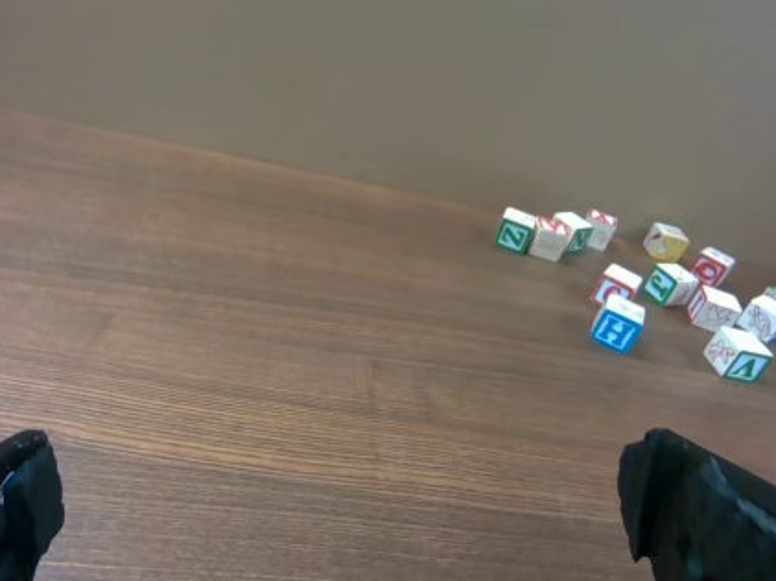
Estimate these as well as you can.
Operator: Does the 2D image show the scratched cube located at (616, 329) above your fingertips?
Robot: Yep
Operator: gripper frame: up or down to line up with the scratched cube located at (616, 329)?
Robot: Down
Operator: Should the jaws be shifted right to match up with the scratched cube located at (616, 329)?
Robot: Yep
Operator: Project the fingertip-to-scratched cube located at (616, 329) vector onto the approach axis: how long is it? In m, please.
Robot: 0.317 m
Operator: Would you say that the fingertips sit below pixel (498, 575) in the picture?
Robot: Nope
